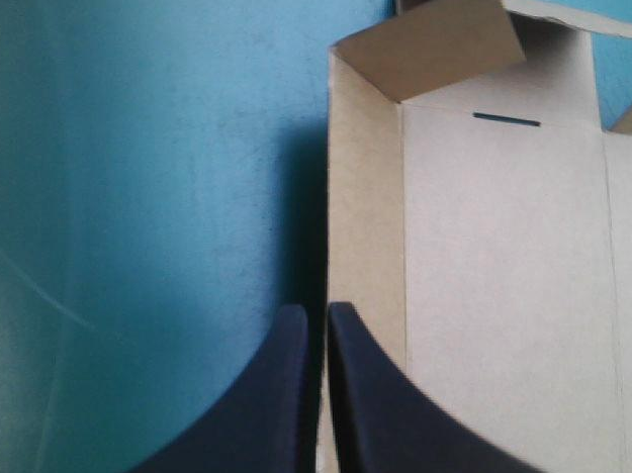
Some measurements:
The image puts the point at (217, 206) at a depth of 31.6cm.
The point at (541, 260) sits 38.1cm from the camera.
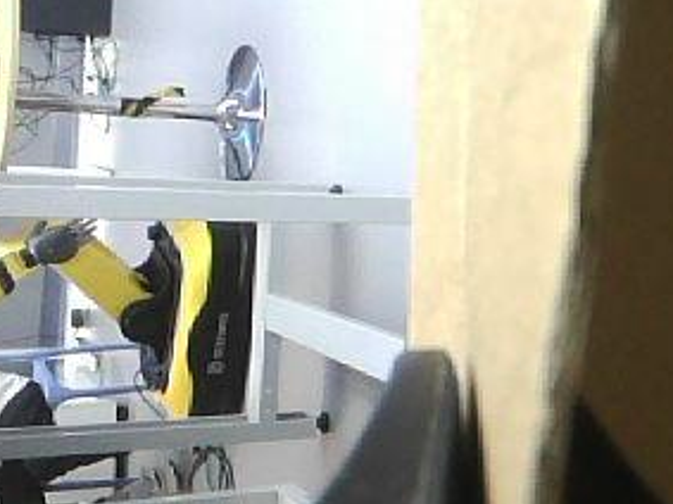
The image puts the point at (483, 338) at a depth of 9.6cm.
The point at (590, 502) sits 8.6cm from the camera.
